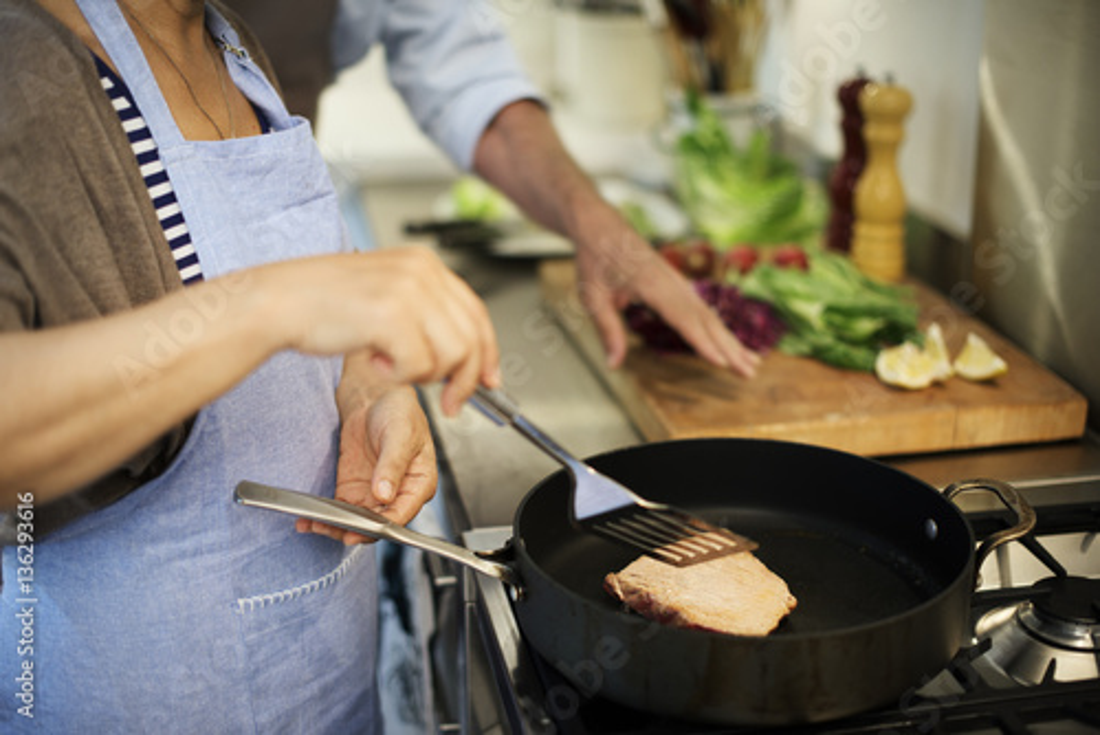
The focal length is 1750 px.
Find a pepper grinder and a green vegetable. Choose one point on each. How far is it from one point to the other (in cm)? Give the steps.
Pepper grinder: pixel (881, 185), depth: about 171.7 cm
Green vegetable: pixel (834, 309), depth: about 156.3 cm
Difference across the image: about 14.4 cm
Depth difference = 171.7 - 156.3 = 15.4 cm
Distance = sqrt(difference across the image^2 + depth difference^2) = sqrt(14.4^2 + 15.4^2) = 21.1 cm
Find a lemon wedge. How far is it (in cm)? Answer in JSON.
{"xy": [916, 361], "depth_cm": 145.3}
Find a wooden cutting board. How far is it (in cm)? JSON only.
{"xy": [830, 392], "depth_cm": 145.9}
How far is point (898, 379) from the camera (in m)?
1.448
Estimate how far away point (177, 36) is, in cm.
121.4
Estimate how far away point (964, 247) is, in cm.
164.9
